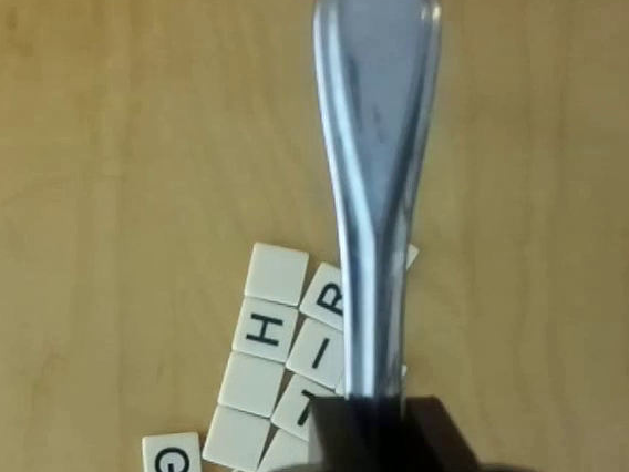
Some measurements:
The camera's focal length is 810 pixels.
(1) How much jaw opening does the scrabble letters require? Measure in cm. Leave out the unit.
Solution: 1.9
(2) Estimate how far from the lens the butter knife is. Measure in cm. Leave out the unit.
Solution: 14.7
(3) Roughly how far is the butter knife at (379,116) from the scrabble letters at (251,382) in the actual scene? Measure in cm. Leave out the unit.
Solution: 13.7
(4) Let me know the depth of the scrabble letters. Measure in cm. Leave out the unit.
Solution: 27.2
